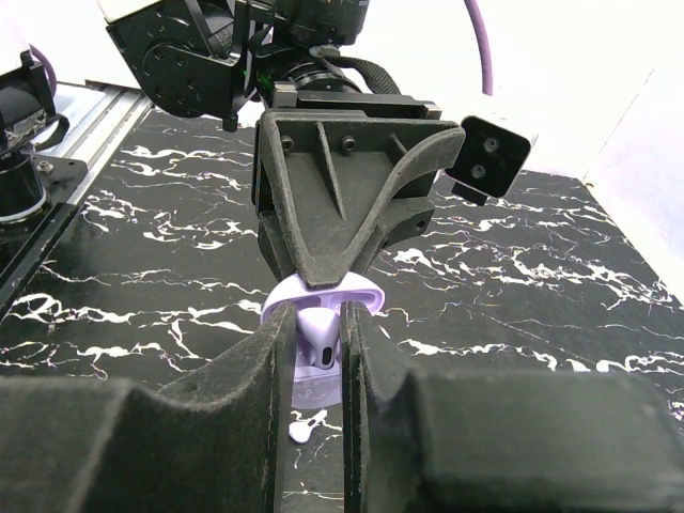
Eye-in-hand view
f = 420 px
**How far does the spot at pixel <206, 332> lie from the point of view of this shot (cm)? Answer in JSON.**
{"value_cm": 34.9}

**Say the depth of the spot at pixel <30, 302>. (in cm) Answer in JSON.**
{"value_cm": 33.7}

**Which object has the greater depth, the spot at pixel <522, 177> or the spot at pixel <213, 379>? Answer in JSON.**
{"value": "spot at pixel <522, 177>"}

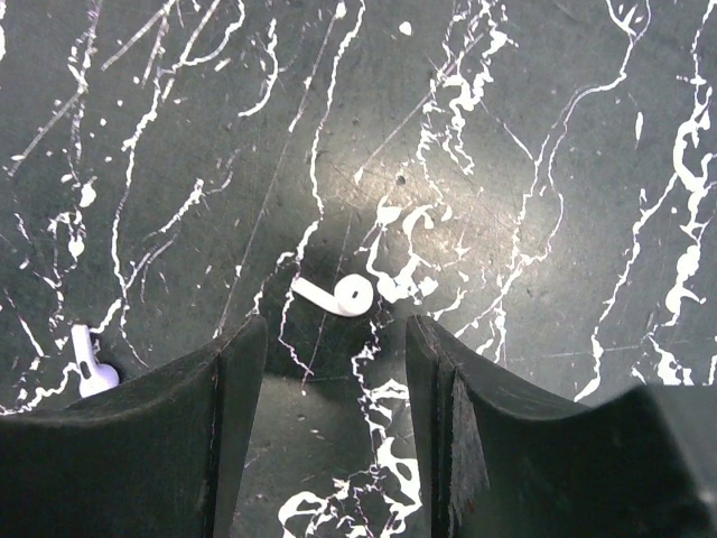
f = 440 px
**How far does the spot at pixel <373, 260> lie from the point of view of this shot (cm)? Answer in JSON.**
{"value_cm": 18.4}

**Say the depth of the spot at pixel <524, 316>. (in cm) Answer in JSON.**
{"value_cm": 18.6}

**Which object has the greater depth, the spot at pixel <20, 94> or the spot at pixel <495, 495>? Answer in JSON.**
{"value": "spot at pixel <20, 94>"}

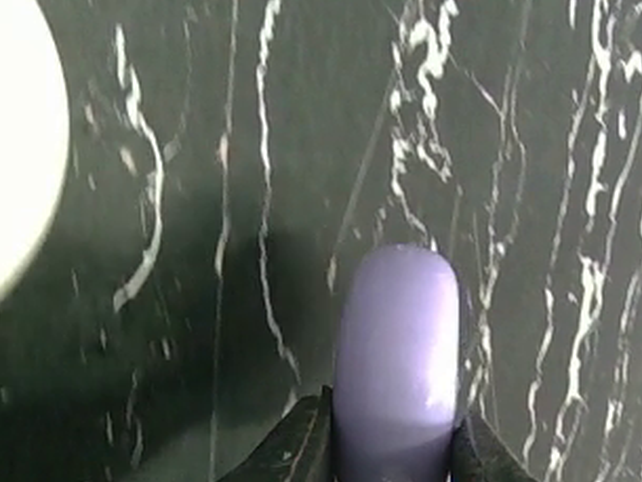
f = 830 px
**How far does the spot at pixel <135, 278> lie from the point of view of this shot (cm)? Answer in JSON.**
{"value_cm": 13.2}

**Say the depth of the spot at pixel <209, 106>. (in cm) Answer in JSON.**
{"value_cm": 13.6}

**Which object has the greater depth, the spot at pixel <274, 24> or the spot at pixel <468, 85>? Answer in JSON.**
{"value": "spot at pixel <468, 85>"}

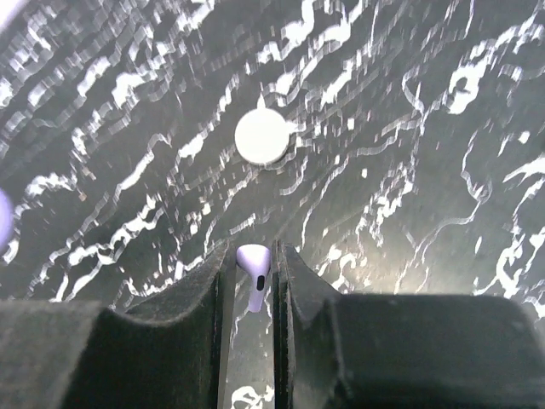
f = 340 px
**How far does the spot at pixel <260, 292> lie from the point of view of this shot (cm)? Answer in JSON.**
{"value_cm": 15.2}

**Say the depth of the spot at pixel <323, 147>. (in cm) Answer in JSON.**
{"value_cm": 30.4}

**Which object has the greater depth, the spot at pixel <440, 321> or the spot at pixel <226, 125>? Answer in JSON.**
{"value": "spot at pixel <226, 125>"}

